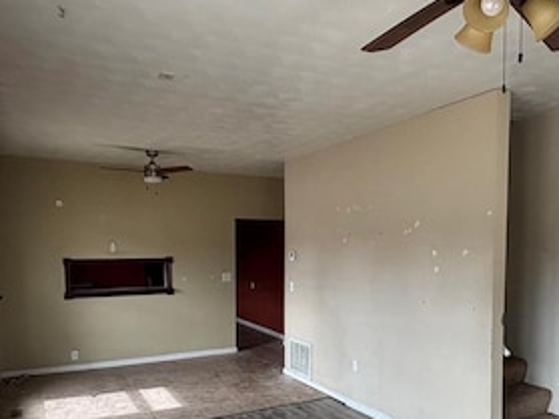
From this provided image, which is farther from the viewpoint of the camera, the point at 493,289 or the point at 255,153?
the point at 255,153

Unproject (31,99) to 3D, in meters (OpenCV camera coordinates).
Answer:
(-1.72, -0.73, 3.98)

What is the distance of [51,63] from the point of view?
324cm

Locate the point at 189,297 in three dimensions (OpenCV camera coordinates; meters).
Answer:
(-1.20, 1.29, 7.10)

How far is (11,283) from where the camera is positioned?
6.24m

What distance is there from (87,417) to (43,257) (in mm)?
2433

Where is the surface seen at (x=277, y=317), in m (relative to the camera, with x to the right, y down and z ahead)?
(0.03, 1.97, 8.72)

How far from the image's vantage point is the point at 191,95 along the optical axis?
375 cm

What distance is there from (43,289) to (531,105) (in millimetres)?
5720

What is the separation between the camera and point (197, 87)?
3568 millimetres

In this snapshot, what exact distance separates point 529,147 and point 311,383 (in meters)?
3.34

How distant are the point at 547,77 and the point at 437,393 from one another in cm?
238

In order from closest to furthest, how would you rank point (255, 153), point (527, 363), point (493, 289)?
point (493, 289) < point (527, 363) < point (255, 153)

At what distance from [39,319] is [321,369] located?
3.52m

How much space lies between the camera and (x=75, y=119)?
452 cm

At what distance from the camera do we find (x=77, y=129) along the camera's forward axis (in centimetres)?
489

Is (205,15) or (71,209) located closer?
(205,15)

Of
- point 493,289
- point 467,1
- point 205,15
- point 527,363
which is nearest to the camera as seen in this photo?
point 467,1

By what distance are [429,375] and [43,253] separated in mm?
4866

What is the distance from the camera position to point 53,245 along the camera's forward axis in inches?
255

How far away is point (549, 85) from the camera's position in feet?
10.8

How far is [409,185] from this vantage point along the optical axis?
416 cm

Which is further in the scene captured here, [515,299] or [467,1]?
[515,299]
